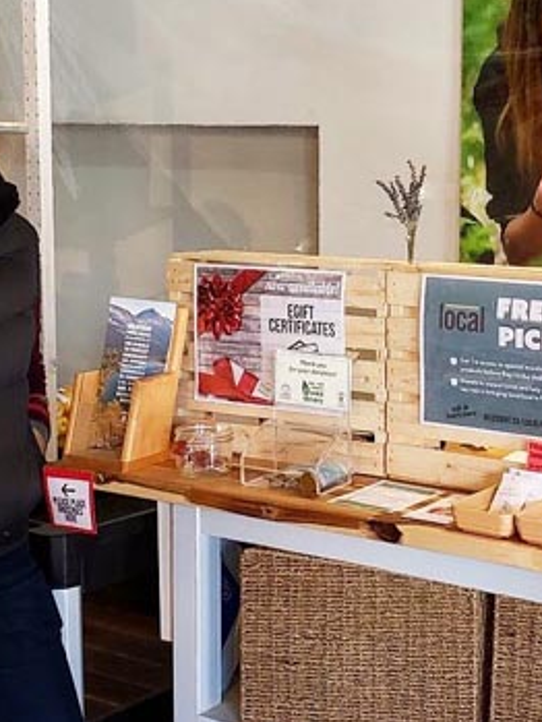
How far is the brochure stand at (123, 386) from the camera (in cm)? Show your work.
Endpoints: (132, 298), (106, 470)
Physical size ≈ 29.2 cm
Size in the image = √((132 - 106)² + (470 - 298)²) = 174 px
Focal length ≈ 1380 px
Depth = focal length × physical size / size in the image = 1380 × 29.2 / 174 = 231.6 cm
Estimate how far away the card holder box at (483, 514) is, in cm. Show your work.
Endpoints: (452, 515), (514, 515)
Physical size ≈ 8.7 cm
Size in the image = 514 - 452 = 62 px
Depth = focal length × physical size / size in the image = 1380 × 8.7 / 62 = 193.6 cm
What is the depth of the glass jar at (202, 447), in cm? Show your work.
Endpoints: (172, 447), (233, 447)
Physical size ≈ 10.2 cm
Size in the image = 233 - 172 = 61 px
Depth = focal length × physical size / size in the image = 1380 × 10.2 / 61 = 230.8 cm
